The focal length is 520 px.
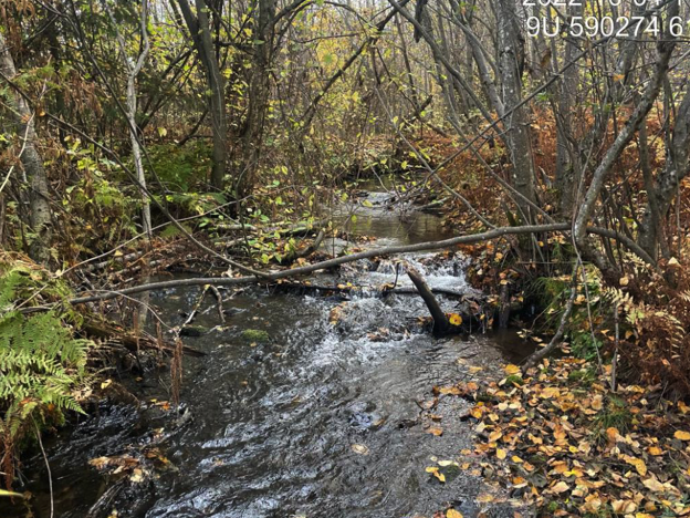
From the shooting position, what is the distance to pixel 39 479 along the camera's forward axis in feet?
13.2

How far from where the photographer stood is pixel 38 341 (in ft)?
11.4

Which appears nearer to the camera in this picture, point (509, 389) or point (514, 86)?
point (509, 389)

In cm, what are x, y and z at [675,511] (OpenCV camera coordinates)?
(205, 157, 311)

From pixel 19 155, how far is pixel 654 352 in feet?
17.6

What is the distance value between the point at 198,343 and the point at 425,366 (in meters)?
2.76

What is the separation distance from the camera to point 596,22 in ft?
16.9

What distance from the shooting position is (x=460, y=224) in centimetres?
1059

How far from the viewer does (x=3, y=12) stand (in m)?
4.40

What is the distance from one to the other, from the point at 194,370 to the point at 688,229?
5196 mm

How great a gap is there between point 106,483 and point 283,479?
1.34 m

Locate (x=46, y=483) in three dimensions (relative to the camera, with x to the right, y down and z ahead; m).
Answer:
(-2.30, 1.73, 4.02)

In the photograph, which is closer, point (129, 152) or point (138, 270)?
point (138, 270)

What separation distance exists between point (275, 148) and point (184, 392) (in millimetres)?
5836

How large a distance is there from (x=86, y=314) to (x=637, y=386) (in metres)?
5.01

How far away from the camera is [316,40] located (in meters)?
9.89

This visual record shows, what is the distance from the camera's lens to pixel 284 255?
843 centimetres

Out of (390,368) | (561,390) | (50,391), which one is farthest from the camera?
(390,368)

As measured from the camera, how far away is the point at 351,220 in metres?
10.3

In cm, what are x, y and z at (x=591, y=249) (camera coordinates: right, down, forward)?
(219, -8, 458)

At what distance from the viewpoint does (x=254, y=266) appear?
837 cm

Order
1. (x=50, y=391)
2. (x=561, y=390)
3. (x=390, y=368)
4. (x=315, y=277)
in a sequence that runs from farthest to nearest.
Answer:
(x=315, y=277), (x=390, y=368), (x=561, y=390), (x=50, y=391)

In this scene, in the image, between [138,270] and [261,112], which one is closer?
[138,270]
